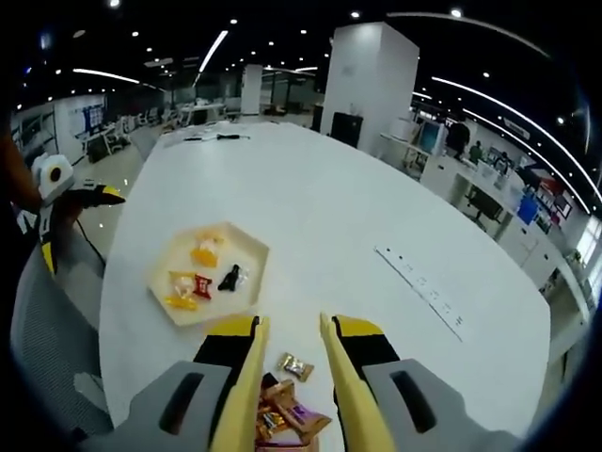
Ranking the hexagonal container seen at (202, 301) and pixel (253, 348) by depth, the farther comes out as the hexagonal container seen at (202, 301).
With pixel (330, 314) set to zero depth, pixel (424, 140) sits at 1.508 m.
Measured from the camera, the closer of pixel (243, 384) and pixel (212, 119) is pixel (243, 384).
Looking through the camera, pixel (349, 227) is about 0.471 m away.
A string stretched from pixel (330, 314) to the hexagonal container seen at (202, 301) would measure 0.198 m.
